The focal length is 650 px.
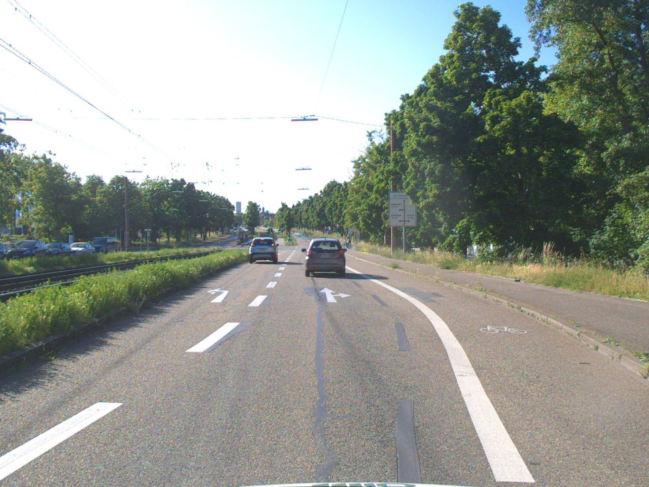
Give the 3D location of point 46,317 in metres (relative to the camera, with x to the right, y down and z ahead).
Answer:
(-3.89, 0.98, 9.19)

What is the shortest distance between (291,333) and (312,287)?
960 centimetres

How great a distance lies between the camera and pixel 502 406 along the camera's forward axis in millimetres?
6221

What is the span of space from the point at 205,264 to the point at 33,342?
18.0 m

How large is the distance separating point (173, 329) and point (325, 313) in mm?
3330

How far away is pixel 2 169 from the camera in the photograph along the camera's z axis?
176 feet

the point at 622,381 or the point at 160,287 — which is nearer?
the point at 622,381

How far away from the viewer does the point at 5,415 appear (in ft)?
19.4

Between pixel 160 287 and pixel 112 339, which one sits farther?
pixel 160 287

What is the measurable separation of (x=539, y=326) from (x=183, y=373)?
22.2ft

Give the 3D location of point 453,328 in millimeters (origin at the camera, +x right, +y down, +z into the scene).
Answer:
(2205, 1396, 11201)

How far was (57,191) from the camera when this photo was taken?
67990mm

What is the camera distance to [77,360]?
338 inches

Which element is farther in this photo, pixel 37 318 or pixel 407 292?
pixel 407 292

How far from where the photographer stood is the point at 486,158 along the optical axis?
3069cm

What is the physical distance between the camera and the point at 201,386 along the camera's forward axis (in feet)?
22.9

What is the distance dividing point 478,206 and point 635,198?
515 inches

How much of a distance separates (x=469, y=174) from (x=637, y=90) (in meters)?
12.5

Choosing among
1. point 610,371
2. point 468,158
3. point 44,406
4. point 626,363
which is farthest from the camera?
point 468,158

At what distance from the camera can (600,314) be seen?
12.3 m

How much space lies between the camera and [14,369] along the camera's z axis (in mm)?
7519

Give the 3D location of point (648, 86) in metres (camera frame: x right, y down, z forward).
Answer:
(15.99, -7.37, 32.12)

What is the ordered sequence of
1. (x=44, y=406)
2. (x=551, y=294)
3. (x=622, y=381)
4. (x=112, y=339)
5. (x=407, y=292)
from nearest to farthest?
(x=44, y=406)
(x=622, y=381)
(x=112, y=339)
(x=551, y=294)
(x=407, y=292)
